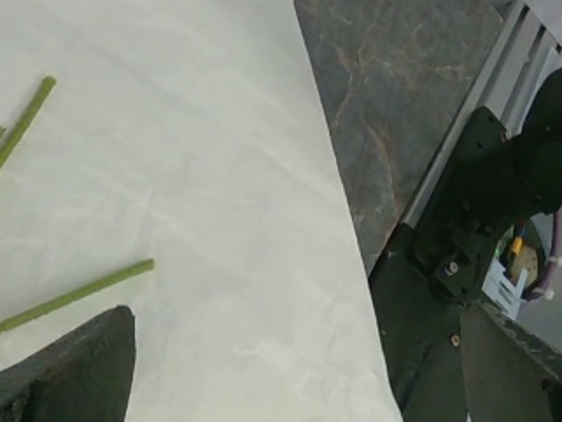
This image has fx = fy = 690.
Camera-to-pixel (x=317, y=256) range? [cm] 44.7 cm.
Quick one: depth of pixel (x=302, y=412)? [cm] The depth is 39.6 cm.
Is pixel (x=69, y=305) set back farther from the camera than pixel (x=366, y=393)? no
